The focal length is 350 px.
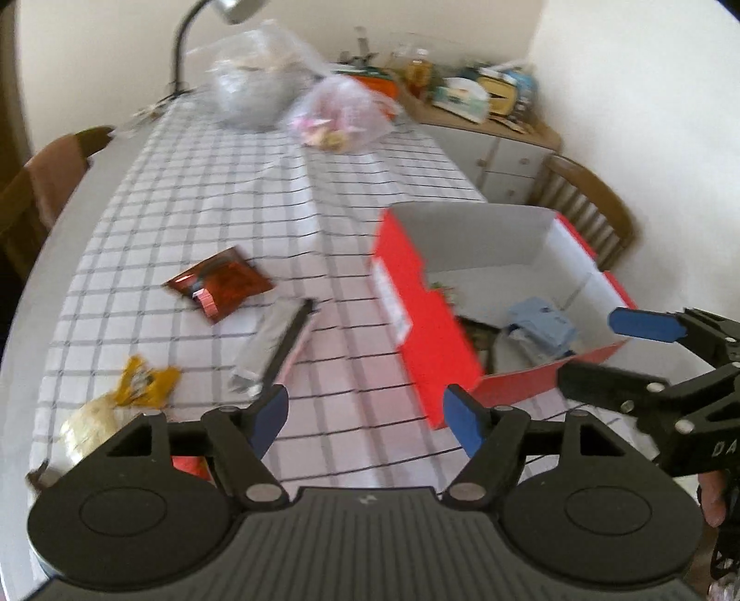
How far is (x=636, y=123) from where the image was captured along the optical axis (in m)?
0.696

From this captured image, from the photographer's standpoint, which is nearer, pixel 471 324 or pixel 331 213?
pixel 471 324

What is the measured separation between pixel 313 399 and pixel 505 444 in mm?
255

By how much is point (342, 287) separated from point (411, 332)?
0.382ft

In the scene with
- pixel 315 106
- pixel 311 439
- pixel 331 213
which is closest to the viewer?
pixel 311 439

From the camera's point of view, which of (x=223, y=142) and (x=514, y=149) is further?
(x=514, y=149)

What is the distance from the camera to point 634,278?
2.754 ft

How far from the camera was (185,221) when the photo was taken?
43.7 centimetres

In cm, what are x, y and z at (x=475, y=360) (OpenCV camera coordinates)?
(7.8, 3.7, 23.9)

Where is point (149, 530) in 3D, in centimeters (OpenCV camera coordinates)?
(-3.8, 3.9, 4.2)

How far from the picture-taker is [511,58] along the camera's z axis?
1003 mm

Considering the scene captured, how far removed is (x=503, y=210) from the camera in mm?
405

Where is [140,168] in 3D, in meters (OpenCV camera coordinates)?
(-0.428, -0.267, 0.514)

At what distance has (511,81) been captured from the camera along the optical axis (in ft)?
3.091

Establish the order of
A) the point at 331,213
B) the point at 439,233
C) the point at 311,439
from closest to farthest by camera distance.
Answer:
the point at 311,439 → the point at 439,233 → the point at 331,213

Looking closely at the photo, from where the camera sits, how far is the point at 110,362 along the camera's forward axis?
283 millimetres

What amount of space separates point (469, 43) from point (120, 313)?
51.52 inches

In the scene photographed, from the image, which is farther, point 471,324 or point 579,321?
point 579,321

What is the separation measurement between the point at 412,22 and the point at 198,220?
0.986 m

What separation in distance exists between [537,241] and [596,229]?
66.1 cm

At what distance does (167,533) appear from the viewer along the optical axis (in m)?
0.043

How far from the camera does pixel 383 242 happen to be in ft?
1.195

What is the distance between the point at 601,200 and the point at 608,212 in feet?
0.183
